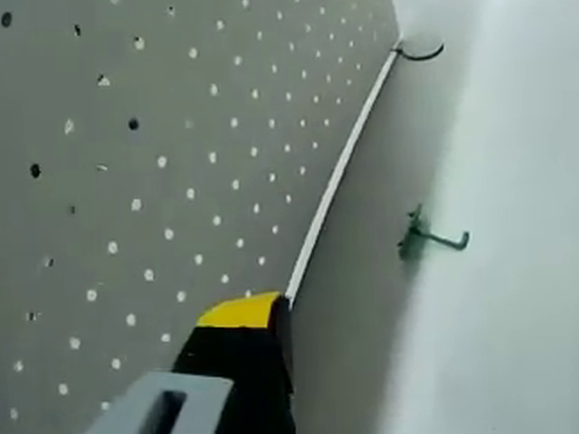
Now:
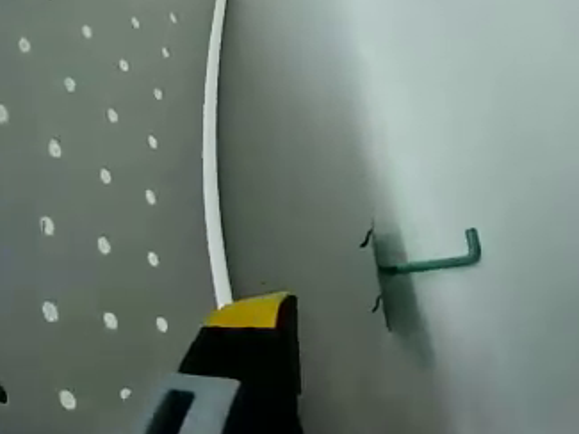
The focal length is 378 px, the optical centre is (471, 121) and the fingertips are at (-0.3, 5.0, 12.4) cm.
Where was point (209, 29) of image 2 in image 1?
[369, 90]
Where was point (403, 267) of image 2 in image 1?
[423, 233]
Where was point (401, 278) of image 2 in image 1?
[420, 238]
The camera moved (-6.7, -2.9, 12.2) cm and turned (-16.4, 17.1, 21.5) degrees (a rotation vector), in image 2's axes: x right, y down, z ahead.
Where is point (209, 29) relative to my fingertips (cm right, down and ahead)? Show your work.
In image 1: (369, 90)
Lens distortion: too large to triangulate
Depth by eye ≈ 19.5 cm
Right of the camera ≈ -16.9 cm
Down from the camera ≈ -5.9 cm
From the fingertips = (right, down, depth) - fingertips = (-16.9, -5.9, 19.5) - (-0.3, 5.0, 12.4) = (-16.6, -10.9, 7.1) cm
Would the fingertips close on that exact spot? no
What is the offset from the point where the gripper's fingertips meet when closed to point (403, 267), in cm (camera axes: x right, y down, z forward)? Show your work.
In image 1: (423, 233)
Lens distortion: small
With the camera's turn undone = (423, 233) rotated by (16.4, -17.1, -21.5) degrees = (335, 158)
Disparity in y = 158 - 267 = -109 px
Pixels from centre = 158 - 121 = 37 px
Depth = (focal length × move down - pixels from centre × move ahead) / disparity = (378 × (-2.9) - 37 × 12.2) / (-109) = (-1096.2 - 451.4) / (-109) = -1547.6 / (-109) = 14.2 cm
Right of the camera ≈ -2.7 cm
Down from the camera ≈ 5.9 cm
From the fingertips = (right, down, depth) - fingertips = (-2.7, 5.9, 14.2) - (-0.3, 5.0, 12.4) = (-2.4, 0.9, 1.8) cm
Would the fingertips close on that exact spot? no
